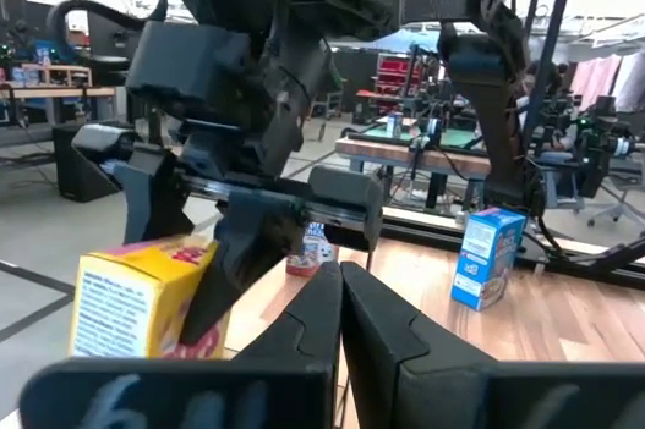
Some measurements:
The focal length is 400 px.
[request] Along its longest axis, how long is the box at pixel (496, 225) (cm)? No need to be exact. Leave out the unit.
[reply] 13
[request] What's the camera depth reading for the box at pixel (496, 225) (cm)? No need to be exact. Leave out the unit.
[reply] 48
